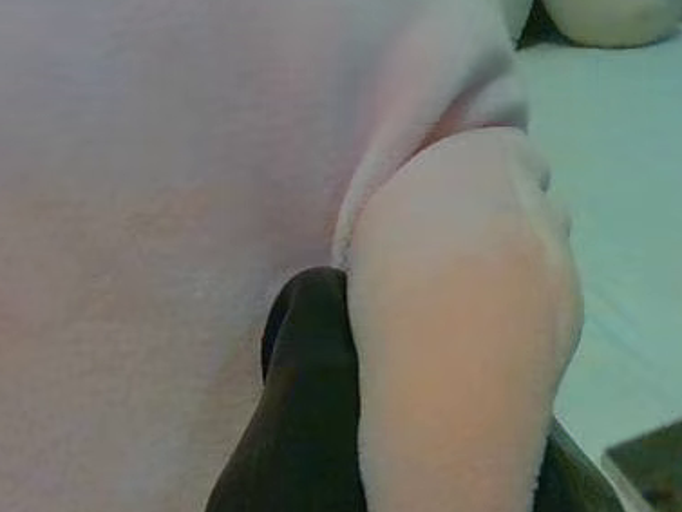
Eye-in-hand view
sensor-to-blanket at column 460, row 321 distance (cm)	7
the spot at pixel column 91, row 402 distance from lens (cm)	9
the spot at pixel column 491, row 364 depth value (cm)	6
